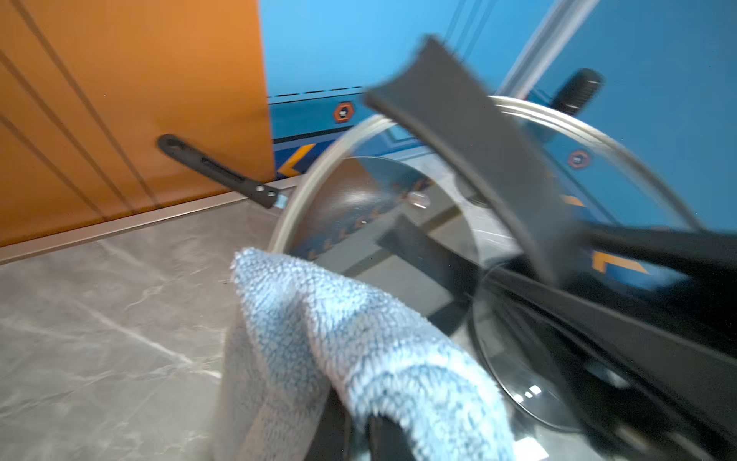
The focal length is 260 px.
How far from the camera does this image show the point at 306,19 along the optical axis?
0.329 metres

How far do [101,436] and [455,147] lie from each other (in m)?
0.447

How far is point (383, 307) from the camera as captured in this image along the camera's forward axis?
0.085m

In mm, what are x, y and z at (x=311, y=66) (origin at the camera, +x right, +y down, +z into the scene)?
(-73, -221, 382)

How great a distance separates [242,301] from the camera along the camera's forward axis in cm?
9.5

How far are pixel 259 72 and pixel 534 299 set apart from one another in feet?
1.299

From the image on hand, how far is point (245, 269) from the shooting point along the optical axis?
0.327ft

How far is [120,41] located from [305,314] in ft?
1.167

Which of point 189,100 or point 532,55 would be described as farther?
point 532,55

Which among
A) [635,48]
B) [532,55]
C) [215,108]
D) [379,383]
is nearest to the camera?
[379,383]

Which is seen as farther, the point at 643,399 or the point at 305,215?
the point at 305,215

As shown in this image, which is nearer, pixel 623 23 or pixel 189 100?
pixel 189 100

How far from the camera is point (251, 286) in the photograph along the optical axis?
0.314 feet

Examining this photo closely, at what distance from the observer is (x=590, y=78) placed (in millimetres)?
359

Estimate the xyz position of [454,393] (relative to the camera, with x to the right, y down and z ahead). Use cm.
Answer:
(2.6, 4.3, 7.0)

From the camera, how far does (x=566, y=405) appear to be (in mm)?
110

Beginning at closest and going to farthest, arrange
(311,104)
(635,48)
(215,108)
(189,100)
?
(189,100) → (215,108) → (311,104) → (635,48)

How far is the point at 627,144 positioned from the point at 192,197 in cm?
83.4

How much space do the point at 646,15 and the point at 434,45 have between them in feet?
2.061

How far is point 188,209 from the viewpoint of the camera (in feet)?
1.446

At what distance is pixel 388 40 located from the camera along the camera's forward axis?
0.406m

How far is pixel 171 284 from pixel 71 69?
25.6cm

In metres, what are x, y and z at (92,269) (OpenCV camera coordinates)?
(-0.377, 0.058, 0.362)
